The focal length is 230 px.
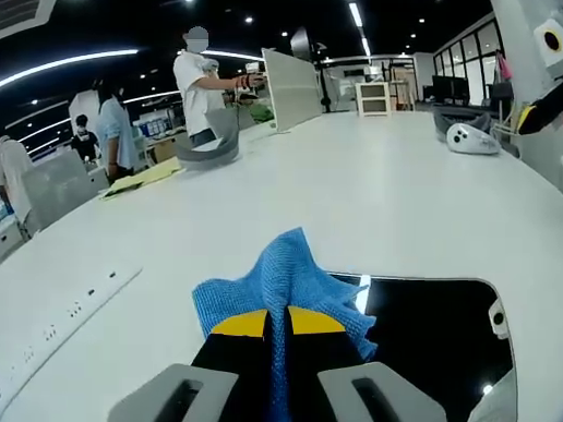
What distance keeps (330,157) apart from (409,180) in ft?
0.626

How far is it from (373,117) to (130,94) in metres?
5.913

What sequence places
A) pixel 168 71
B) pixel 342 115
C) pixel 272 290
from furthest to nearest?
pixel 168 71
pixel 342 115
pixel 272 290

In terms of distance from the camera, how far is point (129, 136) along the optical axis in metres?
1.639

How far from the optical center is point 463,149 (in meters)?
0.358

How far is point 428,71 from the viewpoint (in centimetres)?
488.6

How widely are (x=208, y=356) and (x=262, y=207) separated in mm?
227

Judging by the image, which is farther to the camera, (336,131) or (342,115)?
(342,115)

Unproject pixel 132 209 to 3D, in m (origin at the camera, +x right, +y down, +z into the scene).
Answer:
(-0.287, -0.002, 0.379)

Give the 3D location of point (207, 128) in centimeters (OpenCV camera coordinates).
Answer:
(-43.6, -49.6, 126.4)

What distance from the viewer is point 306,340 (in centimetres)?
7.4

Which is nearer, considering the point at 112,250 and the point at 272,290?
the point at 272,290

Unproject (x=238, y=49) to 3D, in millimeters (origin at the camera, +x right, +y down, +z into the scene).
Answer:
(-1033, -4036, 4659)

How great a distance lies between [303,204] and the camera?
275mm

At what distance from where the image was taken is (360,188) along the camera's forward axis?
29.1 cm

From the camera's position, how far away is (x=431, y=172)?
0.297 metres

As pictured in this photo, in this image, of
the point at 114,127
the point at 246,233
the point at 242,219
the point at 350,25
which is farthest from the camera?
the point at 350,25

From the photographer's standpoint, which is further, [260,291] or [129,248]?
[129,248]

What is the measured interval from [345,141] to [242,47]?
18.753 ft

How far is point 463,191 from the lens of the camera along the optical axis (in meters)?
0.230

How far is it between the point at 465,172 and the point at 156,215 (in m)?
0.501

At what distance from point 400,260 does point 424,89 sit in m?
3.798

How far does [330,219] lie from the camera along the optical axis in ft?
0.764
